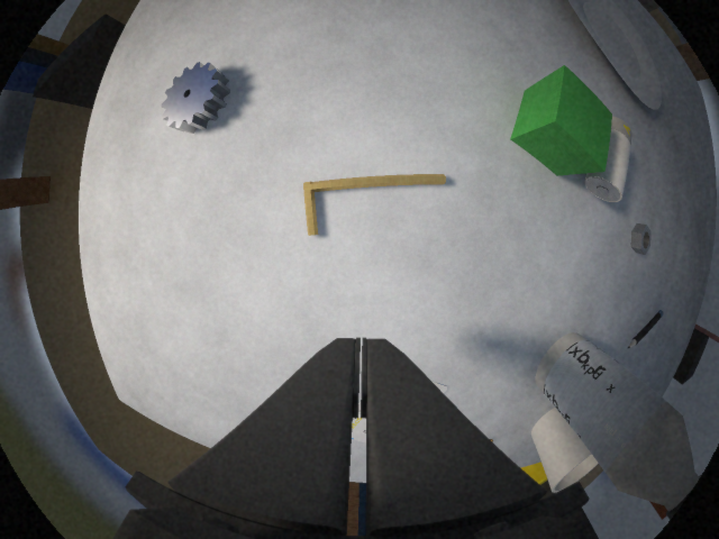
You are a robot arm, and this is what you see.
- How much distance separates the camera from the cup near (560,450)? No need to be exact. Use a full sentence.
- From the lens, the cup near (560,450) is about 13 cm away.
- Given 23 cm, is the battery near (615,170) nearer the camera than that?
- Yes
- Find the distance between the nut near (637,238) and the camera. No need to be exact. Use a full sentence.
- The range from the camera to the nut near (637,238) is 12 cm.
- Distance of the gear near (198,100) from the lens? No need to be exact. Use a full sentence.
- The gear near (198,100) sits 10 cm from the camera.
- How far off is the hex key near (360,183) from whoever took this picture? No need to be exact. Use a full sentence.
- The camera sees the hex key near (360,183) at a depth of 13 cm.
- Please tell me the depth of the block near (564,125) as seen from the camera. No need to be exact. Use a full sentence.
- The block near (564,125) sits 8 cm from the camera.
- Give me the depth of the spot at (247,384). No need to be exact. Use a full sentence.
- The distance between the lens and the spot at (247,384) is 17 cm.
